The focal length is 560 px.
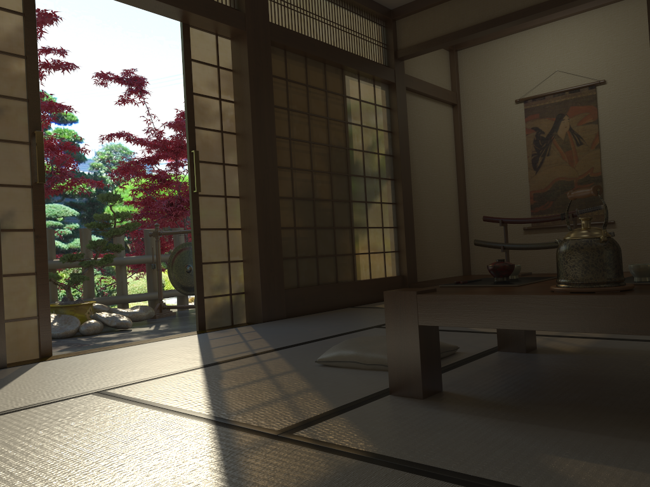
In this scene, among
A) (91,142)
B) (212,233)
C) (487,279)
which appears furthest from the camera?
(91,142)

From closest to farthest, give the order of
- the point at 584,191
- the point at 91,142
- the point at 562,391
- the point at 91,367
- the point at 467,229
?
the point at 584,191 < the point at 562,391 < the point at 91,367 < the point at 467,229 < the point at 91,142

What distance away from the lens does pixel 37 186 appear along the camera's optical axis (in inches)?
128

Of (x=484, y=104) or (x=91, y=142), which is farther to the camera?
(x=91, y=142)

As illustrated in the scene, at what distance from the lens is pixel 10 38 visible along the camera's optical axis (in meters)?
3.19

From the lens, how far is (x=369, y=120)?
221 inches

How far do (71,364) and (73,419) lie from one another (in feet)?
3.80

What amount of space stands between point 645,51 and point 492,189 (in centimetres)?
205

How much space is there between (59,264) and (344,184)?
120 inches

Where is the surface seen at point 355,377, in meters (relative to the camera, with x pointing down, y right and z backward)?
(0.52, 0.12, -2.19)

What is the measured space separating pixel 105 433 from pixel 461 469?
103 centimetres

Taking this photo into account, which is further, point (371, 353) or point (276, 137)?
point (276, 137)

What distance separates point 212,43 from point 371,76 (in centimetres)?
184

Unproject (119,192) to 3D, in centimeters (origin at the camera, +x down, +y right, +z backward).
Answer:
(-91, -367, -1005)

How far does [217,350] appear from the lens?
119 inches

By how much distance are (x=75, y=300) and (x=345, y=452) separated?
15.3 ft

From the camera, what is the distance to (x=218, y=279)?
166 inches

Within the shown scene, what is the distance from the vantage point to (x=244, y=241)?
436 cm

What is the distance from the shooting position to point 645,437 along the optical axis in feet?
4.47

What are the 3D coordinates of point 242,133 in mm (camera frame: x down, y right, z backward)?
(-851, -635, -4349)

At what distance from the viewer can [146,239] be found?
671 cm

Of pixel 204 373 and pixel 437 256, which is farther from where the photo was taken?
pixel 437 256

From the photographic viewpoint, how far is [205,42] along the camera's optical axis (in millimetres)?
4249
